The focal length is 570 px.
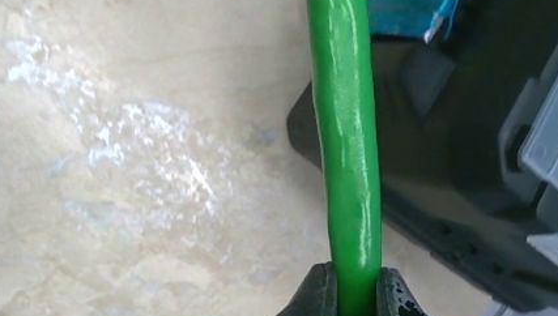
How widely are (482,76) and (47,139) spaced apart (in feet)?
0.809

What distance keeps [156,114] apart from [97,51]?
0.162 ft

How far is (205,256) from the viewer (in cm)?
38.7

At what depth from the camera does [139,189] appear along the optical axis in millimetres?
367

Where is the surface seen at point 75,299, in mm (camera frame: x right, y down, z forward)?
(-118, 84, 361)

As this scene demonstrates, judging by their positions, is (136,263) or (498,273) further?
(136,263)

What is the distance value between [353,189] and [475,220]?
0.142 m

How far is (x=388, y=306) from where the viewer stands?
10.6 centimetres

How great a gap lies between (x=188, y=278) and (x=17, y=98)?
0.149m

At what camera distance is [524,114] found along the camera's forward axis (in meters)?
0.210

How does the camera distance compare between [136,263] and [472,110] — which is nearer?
[472,110]

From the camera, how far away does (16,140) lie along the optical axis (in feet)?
1.117

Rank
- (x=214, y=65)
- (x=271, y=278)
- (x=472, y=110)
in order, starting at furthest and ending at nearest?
(x=271, y=278)
(x=214, y=65)
(x=472, y=110)

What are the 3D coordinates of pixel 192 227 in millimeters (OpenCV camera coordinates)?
(-54, 45, 382)

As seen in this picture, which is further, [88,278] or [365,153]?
[88,278]

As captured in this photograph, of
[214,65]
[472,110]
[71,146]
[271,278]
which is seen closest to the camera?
[472,110]

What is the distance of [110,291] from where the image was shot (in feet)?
1.208

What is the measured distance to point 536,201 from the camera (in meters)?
0.214

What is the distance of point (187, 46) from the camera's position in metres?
0.367

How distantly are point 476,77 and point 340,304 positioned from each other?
139mm

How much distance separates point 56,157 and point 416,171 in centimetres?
21.3

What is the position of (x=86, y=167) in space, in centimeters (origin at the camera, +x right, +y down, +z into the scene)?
(-11.1, 0.5, 35.5)

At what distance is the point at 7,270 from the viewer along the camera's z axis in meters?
0.347
